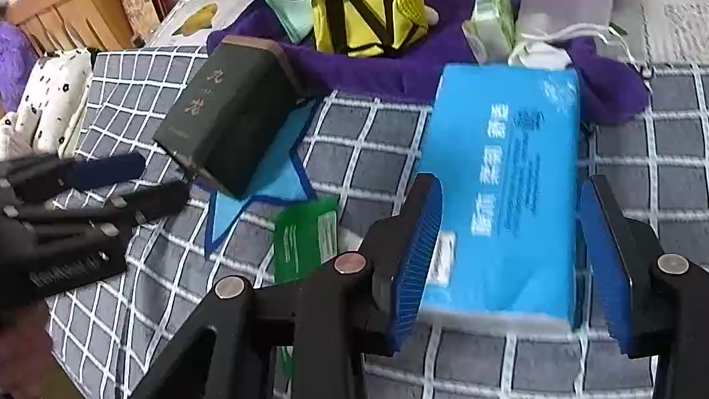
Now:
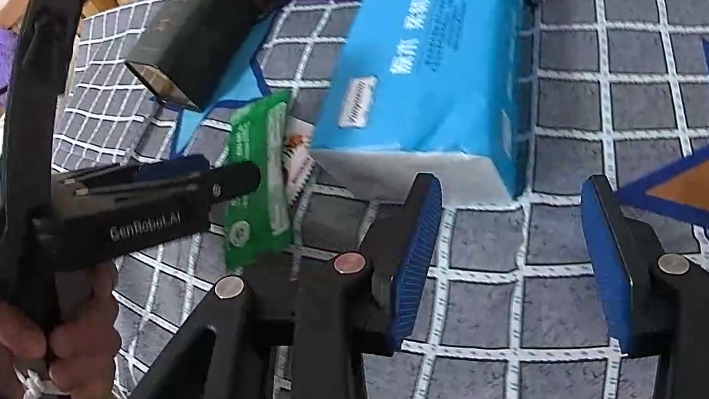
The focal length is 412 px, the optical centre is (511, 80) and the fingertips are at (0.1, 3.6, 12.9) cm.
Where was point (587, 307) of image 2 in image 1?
out of view
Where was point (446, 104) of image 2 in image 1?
[526, 271]
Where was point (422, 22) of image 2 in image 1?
[497, 176]
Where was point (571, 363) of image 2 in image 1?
out of view
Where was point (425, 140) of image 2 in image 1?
[508, 304]
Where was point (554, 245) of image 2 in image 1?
[607, 375]
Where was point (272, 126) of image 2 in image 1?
[324, 237]
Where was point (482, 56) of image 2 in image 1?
[559, 220]
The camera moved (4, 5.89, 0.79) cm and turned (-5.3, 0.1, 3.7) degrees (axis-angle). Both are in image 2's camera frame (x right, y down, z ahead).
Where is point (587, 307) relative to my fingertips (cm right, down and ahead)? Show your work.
In image 1: out of view, so can't triangulate
Estimated depth ≈ 15.4 cm
Right of the camera ≈ 3.2 cm
Down from the camera ≈ 9.6 cm
From the fingertips = (right, down, depth) − fingertips = (3.2, 9.6, 15.4) − (0.1, 3.6, 12.9) = (3.1, 6.0, 2.5) cm
Would closing now pinch that exact spot? no
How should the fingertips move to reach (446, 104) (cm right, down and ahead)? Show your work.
In image 1: (526, 271)
Lens distortion: too large to triangulate
Estimated depth ≈ 17.3 cm
Right of the camera = (x − centre x) × depth ÷ focal length = (446 − 511) × 17.3 ÷ 412 = -2.7 cm
Down from the camera = (y − centre y) × depth ÷ focal length = (104 − 80) × 17.3 ÷ 412 = 1.0 cm
From the fingertips = (right, down, depth) − fingertips = (-2.7, 1.0, 17.3) − (0.1, 3.6, 12.9) = (-2.8, -2.6, 4.4) cm
Would closing now pinch that exact spot? no
